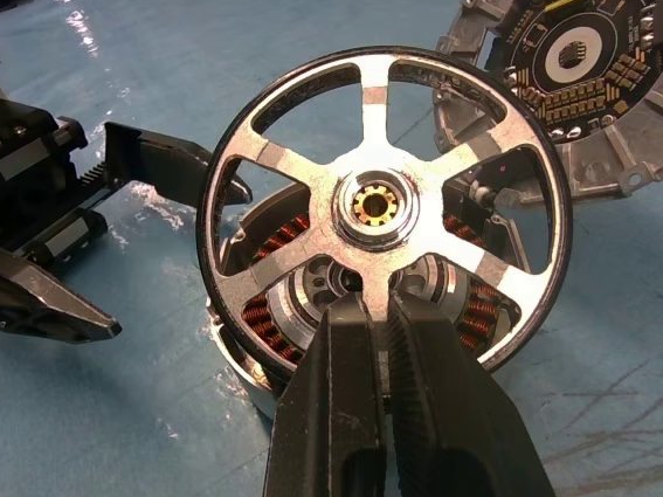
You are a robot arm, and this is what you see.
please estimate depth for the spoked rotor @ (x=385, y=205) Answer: 3.9 inches
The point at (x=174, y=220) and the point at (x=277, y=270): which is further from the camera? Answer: the point at (x=174, y=220)
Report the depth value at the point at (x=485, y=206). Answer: 5.9 inches
